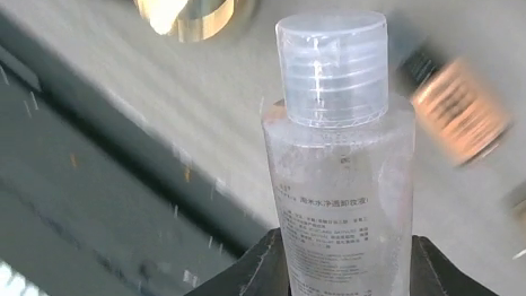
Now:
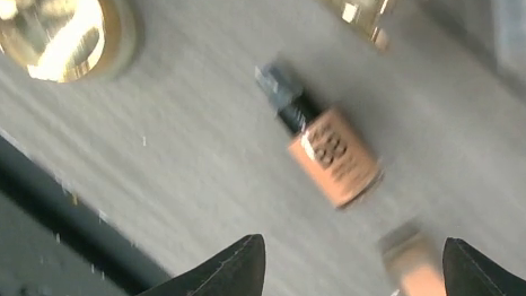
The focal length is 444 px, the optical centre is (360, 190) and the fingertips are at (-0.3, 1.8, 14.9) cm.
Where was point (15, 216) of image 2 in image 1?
[135, 192]
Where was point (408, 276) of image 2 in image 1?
out of view
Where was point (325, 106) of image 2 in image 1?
[443, 57]
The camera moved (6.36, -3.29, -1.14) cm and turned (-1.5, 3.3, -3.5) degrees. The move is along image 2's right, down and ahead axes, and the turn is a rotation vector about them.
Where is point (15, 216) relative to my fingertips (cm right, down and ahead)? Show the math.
Same point in image 1: (135, 192)
Lens distortion: small
With the camera's turn undone = (135, 192) rotated by (1.5, -3.3, 3.5) degrees = (102, 165)
Parallax in x = 102 - 15 = 87 px
Pixels from centre = 102 - 360 = -258 px
Depth = (focal length * move right - pixels from centre * move ahead) / parallax = (444 * 6.36 - (-258) * (-1.14)) / 87 = (2823.84 - 294.12) / 87 = 2529.72 / 87 = 29.1 cm
Right of the camera: about -23.0 cm
Down from the camera: about 1.7 cm
From the fingertips = (right, down, depth) - fingertips = (-23.0, 1.7, 29.1) - (-0.3, 1.8, 14.9) = (-22.7, -0.1, 14.2) cm
Between the fingers? no
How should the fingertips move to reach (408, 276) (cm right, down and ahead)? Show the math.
Same point in image 1: out of view, so can't triangulate
Depth: about 27.6 cm
Right of the camera = (x - centre x) * depth / focal length = (408 - 360) * 27.6 / 444 = 3.0 cm
Down from the camera = (y - centre y) * depth / focal length = (276 - 190) * 27.6 / 444 = 5.3 cm
From the fingertips = (right, down, depth) - fingertips = (3.0, 5.3, 27.6) - (-0.3, 1.8, 14.9) = (3.3, 3.5, 12.7) cm
Between the fingers? no
